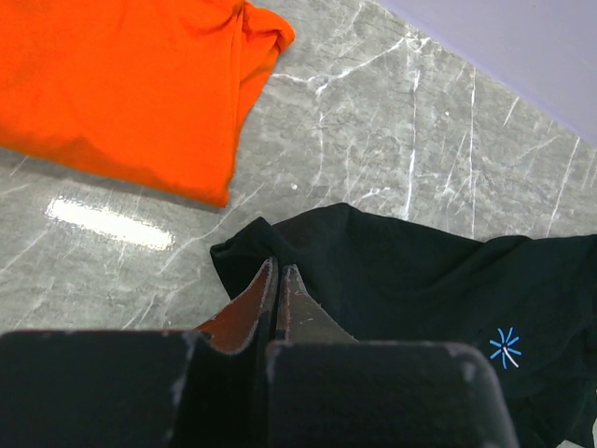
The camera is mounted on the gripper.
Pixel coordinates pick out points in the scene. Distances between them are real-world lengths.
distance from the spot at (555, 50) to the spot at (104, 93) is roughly 0.53 metres
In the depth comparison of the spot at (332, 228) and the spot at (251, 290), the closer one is the spot at (251, 290).
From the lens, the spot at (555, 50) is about 0.47 metres away.
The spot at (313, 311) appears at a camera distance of 0.09 metres.
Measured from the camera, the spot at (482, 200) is 0.49 metres away.
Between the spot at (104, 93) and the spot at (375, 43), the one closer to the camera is the spot at (104, 93).
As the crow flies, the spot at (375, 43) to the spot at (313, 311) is 0.45 metres.
